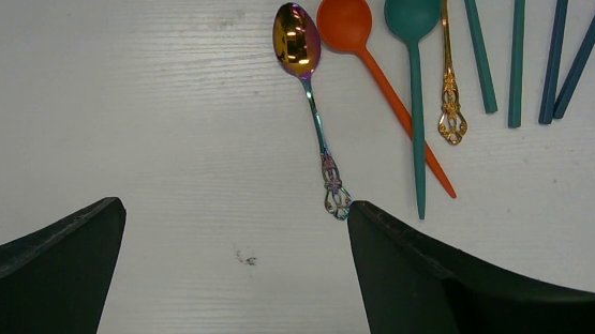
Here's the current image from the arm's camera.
### How far left or right should I steer the arm to line up with the iridescent gold spoon at [294, 35] in mm?
35 to the right

### tcp to the orange spoon at [344, 15] along the approach axis, how far
In mm, please. Leave out the unit.
192

### The orange spoon at [344, 15] is to the right of the end effector, true?
yes

### Along the approach direction, how far is the iridescent gold spoon at [294, 35] past the fingertips in mm? Leave out the unit.
178

